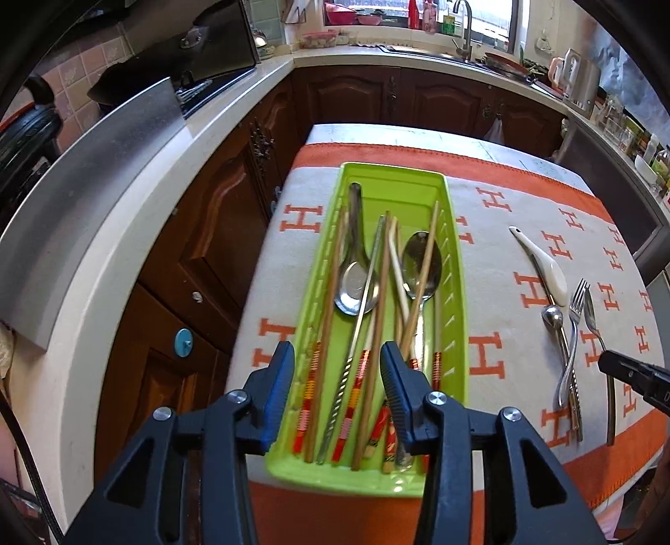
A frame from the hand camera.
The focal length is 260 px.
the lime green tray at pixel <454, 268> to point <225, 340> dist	0.37 m
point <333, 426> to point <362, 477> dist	0.05 m
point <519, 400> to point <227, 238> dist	0.46 m
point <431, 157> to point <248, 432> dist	0.42 m
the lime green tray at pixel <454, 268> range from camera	0.19 m
